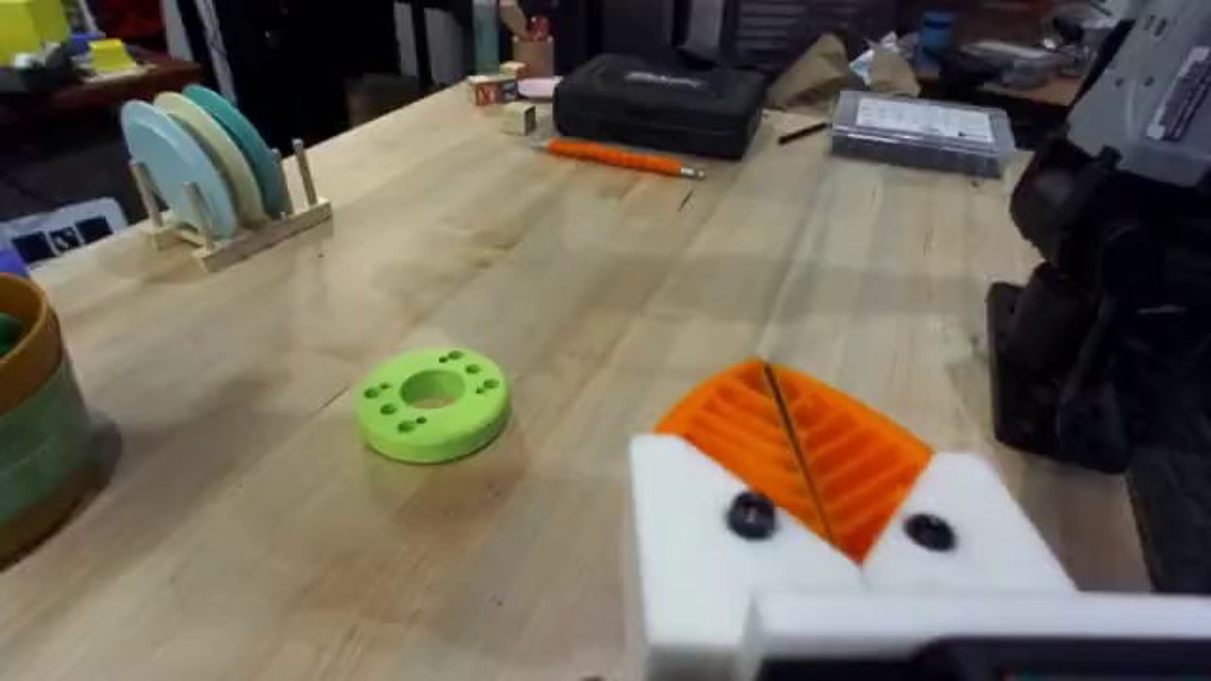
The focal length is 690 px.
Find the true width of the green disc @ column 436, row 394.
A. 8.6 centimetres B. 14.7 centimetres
A.
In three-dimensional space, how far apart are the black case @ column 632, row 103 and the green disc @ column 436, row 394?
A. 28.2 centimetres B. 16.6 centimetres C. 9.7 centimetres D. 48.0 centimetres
D.
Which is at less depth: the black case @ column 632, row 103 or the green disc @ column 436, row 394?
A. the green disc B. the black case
A.
